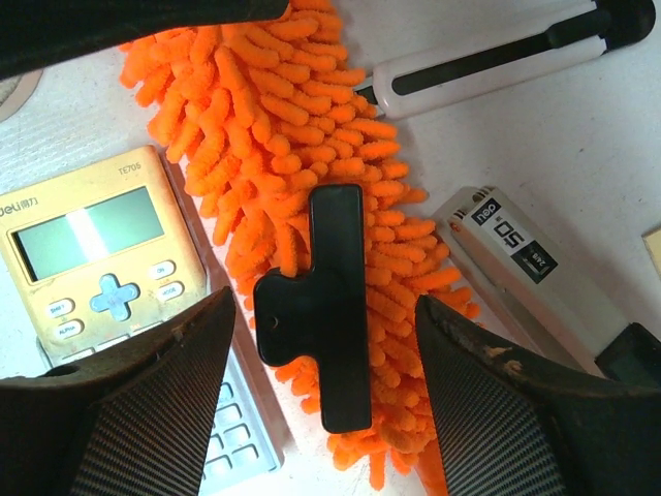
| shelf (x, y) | can't see any shelf |
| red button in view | no |
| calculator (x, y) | <114, 258> |
